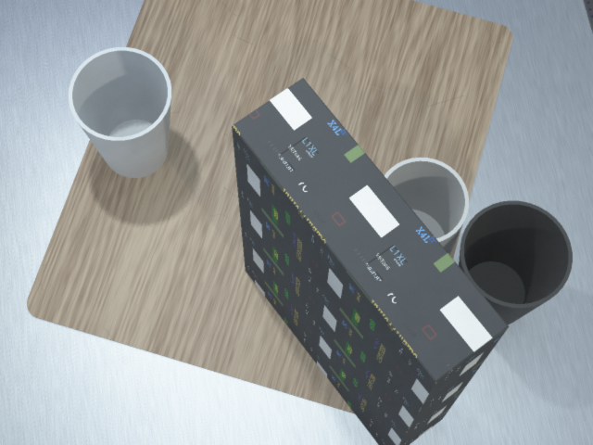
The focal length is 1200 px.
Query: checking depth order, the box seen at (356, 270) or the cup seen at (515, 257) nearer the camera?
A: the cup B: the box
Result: B
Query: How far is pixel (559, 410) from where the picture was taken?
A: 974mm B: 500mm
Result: A
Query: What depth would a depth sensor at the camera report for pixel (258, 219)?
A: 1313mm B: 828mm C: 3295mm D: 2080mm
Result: B
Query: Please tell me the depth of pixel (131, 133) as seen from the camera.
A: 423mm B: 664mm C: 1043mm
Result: C
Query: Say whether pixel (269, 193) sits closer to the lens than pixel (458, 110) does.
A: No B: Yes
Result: B
